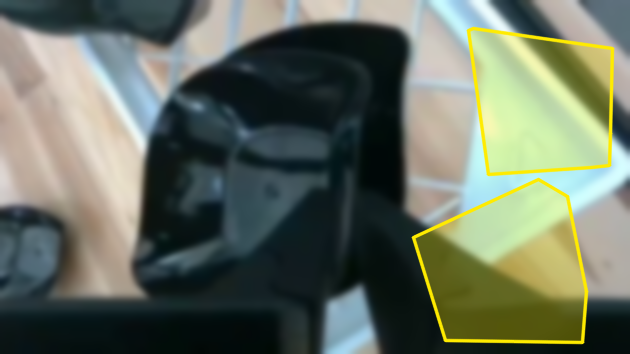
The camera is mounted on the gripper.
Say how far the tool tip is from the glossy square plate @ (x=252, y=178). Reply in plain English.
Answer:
26 mm, roughly.
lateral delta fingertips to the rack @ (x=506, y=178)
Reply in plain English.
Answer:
It's 59 mm right.
